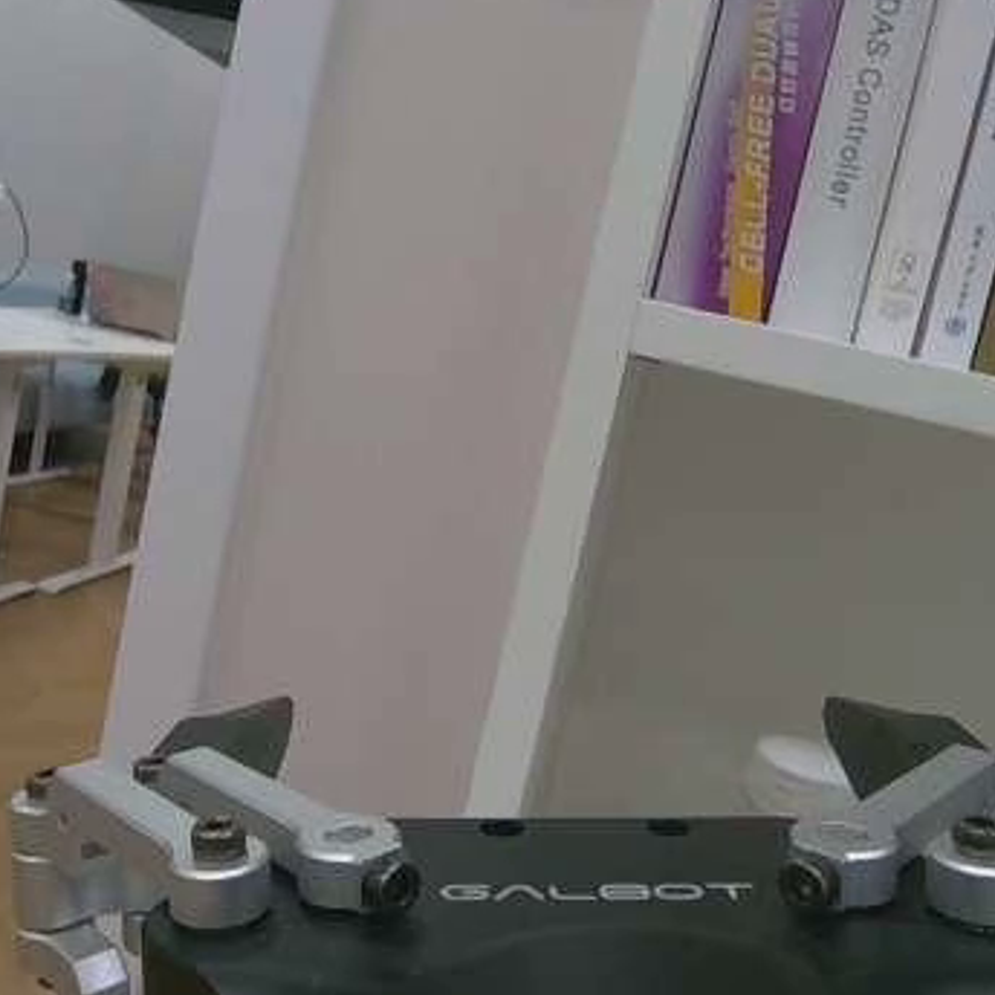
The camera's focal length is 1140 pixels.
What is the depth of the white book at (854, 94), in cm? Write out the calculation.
Physical size ≈ 2.9 cm
Edges: (825, 87), (907, 107)
Apparent size = √((907 - 825)² + (107 - 87)²) = 84 px
Distance = focal length · physical size / apparent size = 1140 · 2.9 / 84 = 39.4 cm
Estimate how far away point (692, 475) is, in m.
0.60
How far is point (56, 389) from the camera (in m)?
4.46
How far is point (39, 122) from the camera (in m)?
4.89
